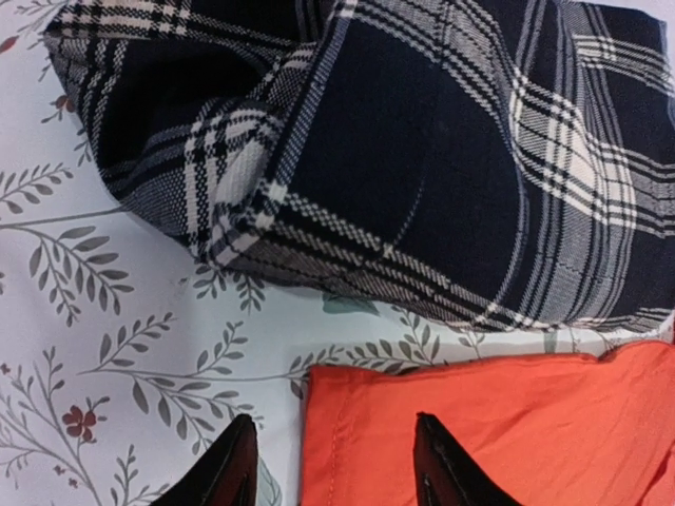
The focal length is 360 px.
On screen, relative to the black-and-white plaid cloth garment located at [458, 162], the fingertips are lower.
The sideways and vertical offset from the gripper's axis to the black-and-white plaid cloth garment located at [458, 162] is 0.027 m to the right and 0.072 m up.
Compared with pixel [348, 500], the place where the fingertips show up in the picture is higher.
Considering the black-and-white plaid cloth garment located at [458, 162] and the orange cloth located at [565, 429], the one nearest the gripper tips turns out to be the black-and-white plaid cloth garment.
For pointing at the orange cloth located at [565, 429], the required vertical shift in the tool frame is down.
